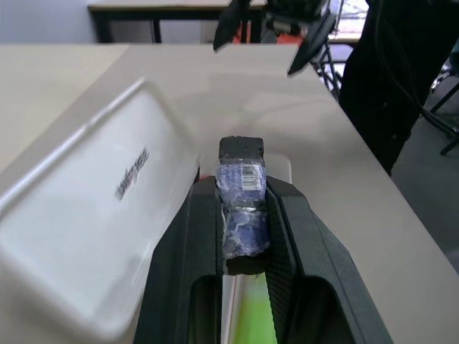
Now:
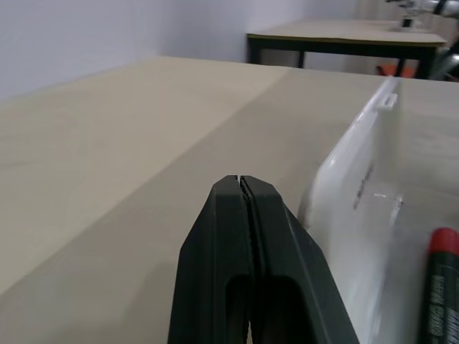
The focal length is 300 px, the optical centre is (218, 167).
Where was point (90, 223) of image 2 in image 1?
out of view
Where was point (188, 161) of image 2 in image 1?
[24, 166]
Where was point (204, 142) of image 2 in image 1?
[42, 142]
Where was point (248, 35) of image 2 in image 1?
[89, 9]
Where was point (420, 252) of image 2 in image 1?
hidden
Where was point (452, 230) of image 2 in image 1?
hidden
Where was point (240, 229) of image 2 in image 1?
on the gripper
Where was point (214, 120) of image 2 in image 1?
[52, 115]
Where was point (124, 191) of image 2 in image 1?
out of view
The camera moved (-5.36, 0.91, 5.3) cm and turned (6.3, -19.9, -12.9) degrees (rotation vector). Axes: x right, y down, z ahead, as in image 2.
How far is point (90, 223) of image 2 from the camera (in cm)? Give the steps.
In image 1: out of view, so can't triangulate
Estimated depth ≈ 22.0 cm
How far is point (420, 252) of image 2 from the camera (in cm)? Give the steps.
In image 1: hidden, so can't triangulate
Estimated depth ≈ 18.1 cm
